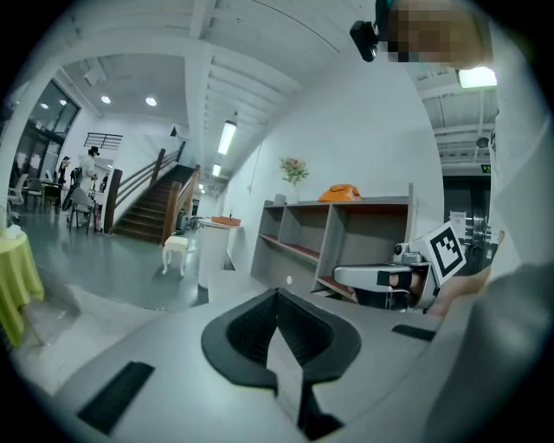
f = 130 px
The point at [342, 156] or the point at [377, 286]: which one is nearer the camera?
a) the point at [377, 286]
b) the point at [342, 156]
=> a
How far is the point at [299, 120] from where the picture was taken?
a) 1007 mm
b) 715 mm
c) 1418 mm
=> a
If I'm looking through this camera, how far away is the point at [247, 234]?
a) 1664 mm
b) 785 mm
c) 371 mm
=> a
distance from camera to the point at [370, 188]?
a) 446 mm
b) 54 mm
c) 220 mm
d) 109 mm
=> a
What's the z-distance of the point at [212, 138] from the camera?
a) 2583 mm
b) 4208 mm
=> a
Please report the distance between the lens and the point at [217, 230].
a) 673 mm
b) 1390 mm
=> b
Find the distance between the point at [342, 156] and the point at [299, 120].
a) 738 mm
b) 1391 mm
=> a
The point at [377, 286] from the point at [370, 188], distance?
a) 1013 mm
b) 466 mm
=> b
